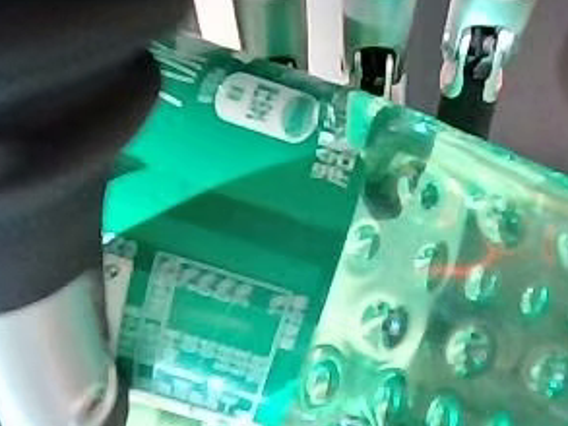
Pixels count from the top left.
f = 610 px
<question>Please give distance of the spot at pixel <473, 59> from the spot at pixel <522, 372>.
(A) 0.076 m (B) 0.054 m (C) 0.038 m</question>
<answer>(A)</answer>
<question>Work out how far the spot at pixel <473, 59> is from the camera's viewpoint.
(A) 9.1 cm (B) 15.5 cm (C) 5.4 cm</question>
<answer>(B)</answer>
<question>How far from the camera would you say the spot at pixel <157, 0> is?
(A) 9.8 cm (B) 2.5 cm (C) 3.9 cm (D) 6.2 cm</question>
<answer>(D)</answer>
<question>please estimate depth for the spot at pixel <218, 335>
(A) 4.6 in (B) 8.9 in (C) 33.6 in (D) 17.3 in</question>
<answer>(A)</answer>
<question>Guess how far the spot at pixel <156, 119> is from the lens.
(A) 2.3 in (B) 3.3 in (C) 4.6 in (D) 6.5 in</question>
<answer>(C)</answer>
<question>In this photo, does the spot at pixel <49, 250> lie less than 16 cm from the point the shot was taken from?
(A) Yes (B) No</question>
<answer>(A)</answer>
